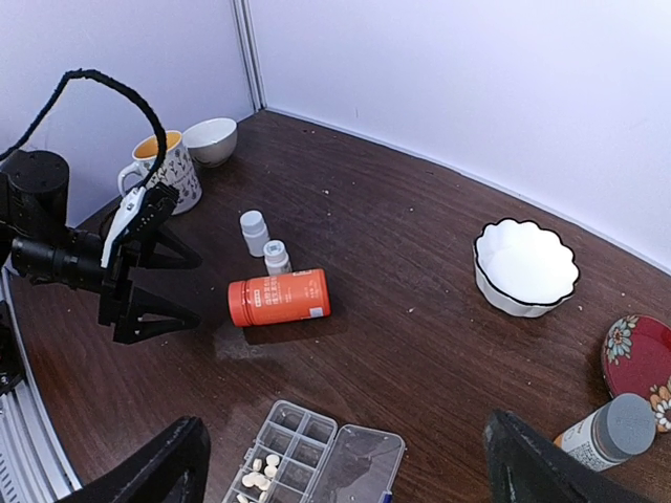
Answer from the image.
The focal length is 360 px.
In this image, should the gripper shift left or right to narrow the gap between itself and the orange bottle seen at <297, 296>?
(a) left
(b) right
(a)
Does 0.1 meters of forward motion undershoot the orange bottle seen at <297, 296>, in terms of where the gripper's fingertips end up?
(a) No
(b) Yes
(b)
Considering only straight-line distance, is the red flowered plate seen at <636, 345> within 0.79 meters of the gripper's fingertips?
(a) No
(b) Yes
(b)
